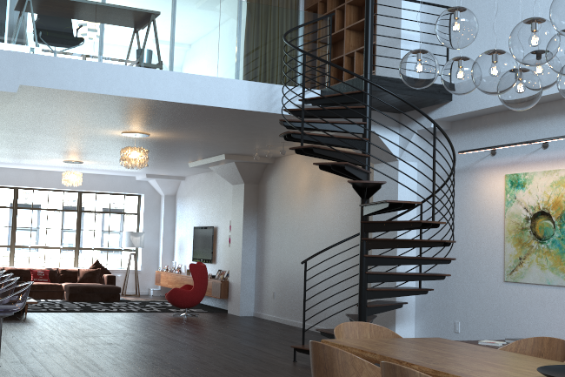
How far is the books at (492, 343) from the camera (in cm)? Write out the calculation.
Opposite edges: (477, 342), (507, 343)
Real size ≈ 30.1 cm
Size in pixels = √((507 - 477)² + (343 - 342)²) = 30 px
Focal length ≈ 770 px
Distance = focal length · real size / size in pixels = 770 · 30.1 / 30 = 772.6 cm
